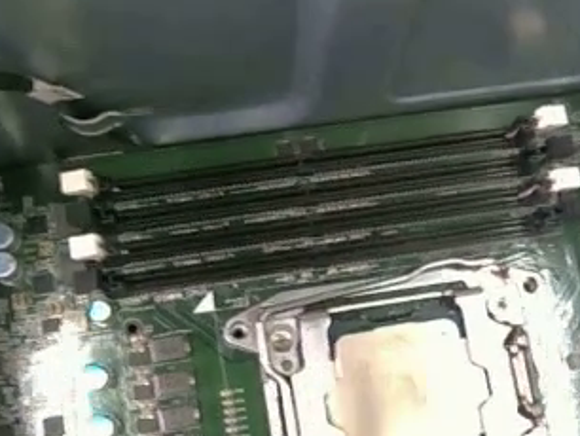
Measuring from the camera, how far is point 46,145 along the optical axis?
9.19 inches

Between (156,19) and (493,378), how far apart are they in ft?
0.462

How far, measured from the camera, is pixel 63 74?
0.656 ft

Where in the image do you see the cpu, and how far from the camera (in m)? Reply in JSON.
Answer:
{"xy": [410, 399], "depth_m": 0.221}

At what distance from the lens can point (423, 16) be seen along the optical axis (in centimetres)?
19.6

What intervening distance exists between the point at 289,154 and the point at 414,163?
0.041m

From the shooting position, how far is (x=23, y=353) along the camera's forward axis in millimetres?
228

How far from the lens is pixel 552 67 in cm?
24.1

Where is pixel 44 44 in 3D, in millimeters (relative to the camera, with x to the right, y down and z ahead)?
(-59, -41, 184)

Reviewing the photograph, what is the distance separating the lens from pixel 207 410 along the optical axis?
0.226 meters

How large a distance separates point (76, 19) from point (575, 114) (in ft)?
0.547

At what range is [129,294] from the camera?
23.1cm

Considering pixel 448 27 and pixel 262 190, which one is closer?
pixel 448 27

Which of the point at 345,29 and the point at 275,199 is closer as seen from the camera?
the point at 345,29

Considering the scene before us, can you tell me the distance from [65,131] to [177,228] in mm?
44

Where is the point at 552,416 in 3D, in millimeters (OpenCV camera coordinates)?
(82, 62, 229)

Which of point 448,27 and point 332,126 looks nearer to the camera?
point 448,27

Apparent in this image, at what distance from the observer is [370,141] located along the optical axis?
25.0 cm

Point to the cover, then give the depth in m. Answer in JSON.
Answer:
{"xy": [302, 402], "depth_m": 0.222}
